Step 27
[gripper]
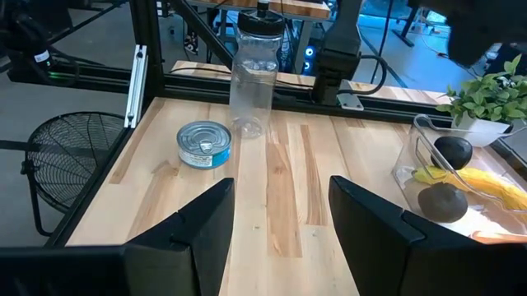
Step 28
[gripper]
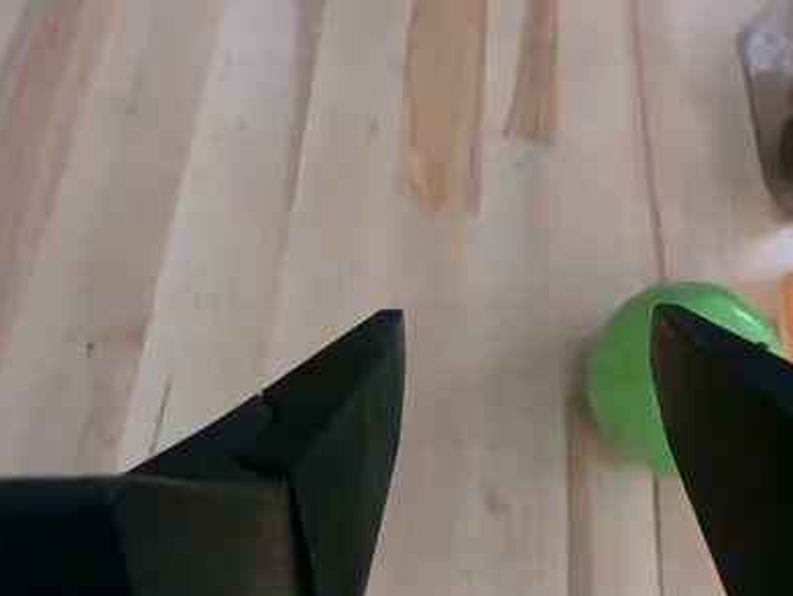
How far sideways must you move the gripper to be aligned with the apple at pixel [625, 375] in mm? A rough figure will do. 46 millimeters right
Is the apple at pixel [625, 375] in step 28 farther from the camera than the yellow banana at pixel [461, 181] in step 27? no
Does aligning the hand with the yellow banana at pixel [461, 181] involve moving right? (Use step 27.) yes
